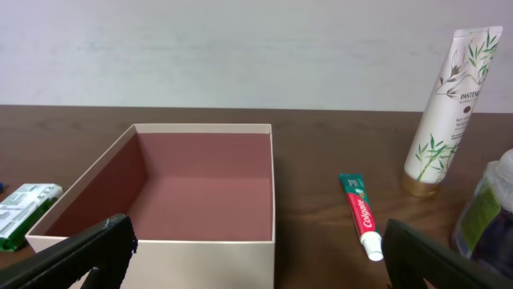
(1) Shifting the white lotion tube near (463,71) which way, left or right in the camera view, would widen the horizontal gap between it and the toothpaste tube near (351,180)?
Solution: Right.
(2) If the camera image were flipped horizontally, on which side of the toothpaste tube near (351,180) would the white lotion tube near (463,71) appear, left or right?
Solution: Left.
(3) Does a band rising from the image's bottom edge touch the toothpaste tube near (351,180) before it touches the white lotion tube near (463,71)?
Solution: Yes.
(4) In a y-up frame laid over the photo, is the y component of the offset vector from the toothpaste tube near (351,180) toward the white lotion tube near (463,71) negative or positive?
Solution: Positive.
